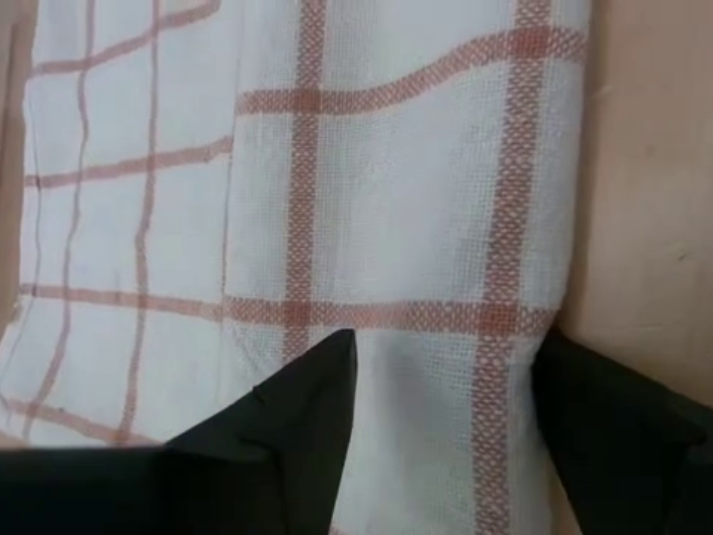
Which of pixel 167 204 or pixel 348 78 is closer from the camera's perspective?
pixel 348 78

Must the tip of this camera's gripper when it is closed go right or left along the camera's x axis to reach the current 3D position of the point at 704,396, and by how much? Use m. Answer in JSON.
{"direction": "right", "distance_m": 0.039}

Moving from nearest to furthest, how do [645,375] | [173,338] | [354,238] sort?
[645,375] → [354,238] → [173,338]

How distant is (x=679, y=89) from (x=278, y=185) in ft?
0.302

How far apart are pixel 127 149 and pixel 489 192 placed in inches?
6.08

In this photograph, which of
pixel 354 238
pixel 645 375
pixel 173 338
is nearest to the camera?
pixel 645 375

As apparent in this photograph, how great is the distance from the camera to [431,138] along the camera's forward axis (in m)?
0.105

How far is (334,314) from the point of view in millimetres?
121

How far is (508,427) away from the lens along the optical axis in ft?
0.301

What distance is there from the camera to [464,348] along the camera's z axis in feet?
0.313

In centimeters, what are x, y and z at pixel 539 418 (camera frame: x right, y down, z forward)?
(3.7, 3.1, 9.4)

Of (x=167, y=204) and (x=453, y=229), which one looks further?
(x=167, y=204)

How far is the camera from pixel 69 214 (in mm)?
223

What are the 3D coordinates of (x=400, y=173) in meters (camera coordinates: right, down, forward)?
(0.010, -0.022, 0.111)

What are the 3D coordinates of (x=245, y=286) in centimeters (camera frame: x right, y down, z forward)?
(-2.9, 0.5, 13.4)

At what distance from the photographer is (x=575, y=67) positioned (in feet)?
0.288

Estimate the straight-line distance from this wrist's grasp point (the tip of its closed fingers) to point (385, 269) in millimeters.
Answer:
25

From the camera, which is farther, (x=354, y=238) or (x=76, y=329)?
(x=76, y=329)

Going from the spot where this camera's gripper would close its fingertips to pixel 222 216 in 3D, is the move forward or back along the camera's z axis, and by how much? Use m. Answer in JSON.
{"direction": "forward", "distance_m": 0.047}

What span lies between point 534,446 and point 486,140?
6.2cm

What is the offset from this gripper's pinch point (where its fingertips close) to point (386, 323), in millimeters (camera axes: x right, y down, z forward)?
(-14, -7, 1)

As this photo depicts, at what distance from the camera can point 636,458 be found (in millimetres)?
63

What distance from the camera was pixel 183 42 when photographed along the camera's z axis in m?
0.170

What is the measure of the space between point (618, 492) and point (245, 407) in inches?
2.25

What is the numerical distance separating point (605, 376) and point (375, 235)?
0.060 metres

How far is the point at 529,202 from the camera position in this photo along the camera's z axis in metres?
0.090

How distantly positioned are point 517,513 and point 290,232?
0.084 metres
